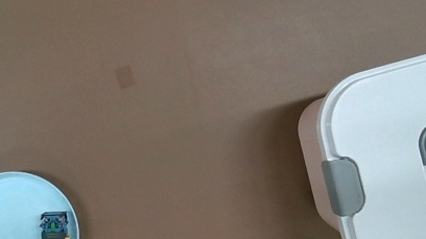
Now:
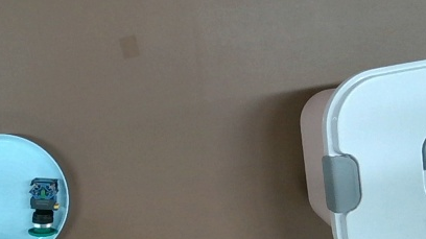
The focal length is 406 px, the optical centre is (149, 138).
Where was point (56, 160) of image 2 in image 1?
[64, 192]
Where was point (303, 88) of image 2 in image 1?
[298, 99]
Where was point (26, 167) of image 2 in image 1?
[35, 202]
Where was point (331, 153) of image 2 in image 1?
[329, 158]
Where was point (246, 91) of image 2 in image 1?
[242, 108]
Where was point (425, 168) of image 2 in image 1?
[425, 163]
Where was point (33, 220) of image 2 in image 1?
out of view
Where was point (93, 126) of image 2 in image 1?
[97, 156]
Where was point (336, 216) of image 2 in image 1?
[343, 220]
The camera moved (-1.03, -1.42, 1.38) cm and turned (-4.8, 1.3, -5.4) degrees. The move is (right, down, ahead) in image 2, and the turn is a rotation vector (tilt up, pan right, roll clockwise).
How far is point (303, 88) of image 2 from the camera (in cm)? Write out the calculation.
In image 1: (298, 99)
Lens distortion: small
Corrected for the turn = (298, 99) rotated by (4.8, -1.3, 5.4) degrees = (294, 79)
Shift in x = 294 - 303 = -9 px, too small to triangulate
Depth by eye ≈ 58.9 cm
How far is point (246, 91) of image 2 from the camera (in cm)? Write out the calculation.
In image 1: (242, 108)
Lens distortion: small
Corrected for the turn = (242, 108) rotated by (4.8, -1.3, 5.4) degrees = (237, 82)
Shift in x = 237 - 246 = -9 px, too small to triangulate
Depth by eye ≈ 58.6 cm
